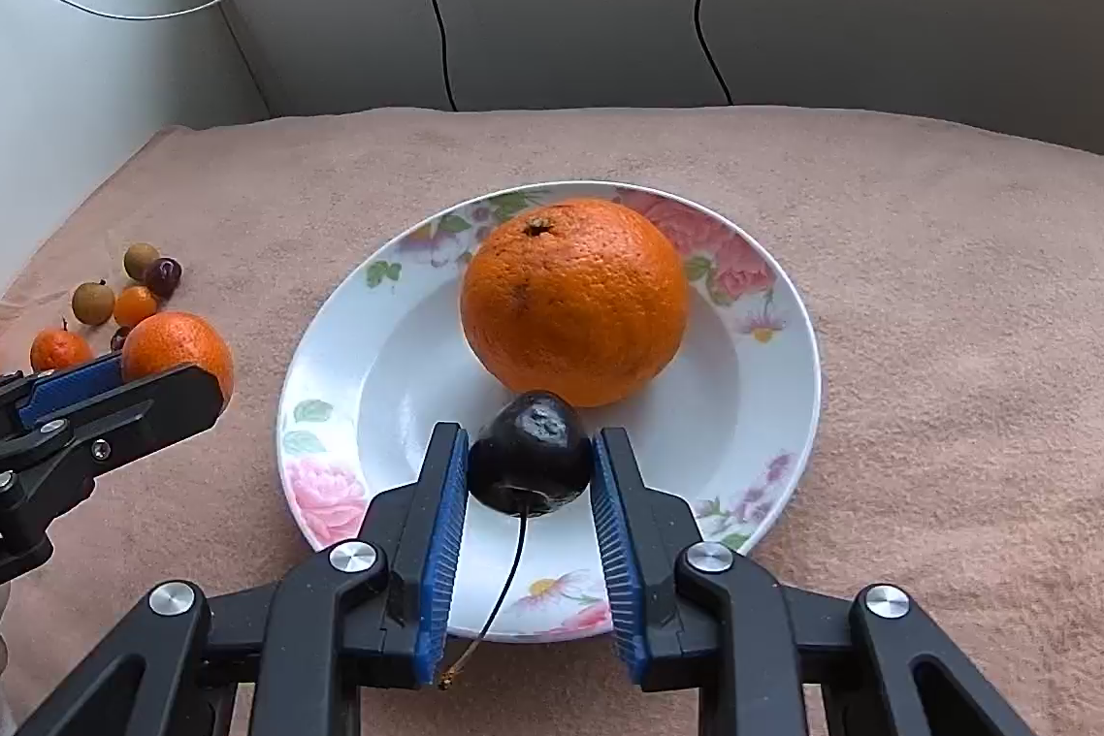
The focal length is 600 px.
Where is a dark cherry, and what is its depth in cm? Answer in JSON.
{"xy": [531, 464], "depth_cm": 11.0}
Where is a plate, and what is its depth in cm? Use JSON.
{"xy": [344, 399], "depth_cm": 20.6}
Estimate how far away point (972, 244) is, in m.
0.21
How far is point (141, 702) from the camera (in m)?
0.04
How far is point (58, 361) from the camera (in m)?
0.26
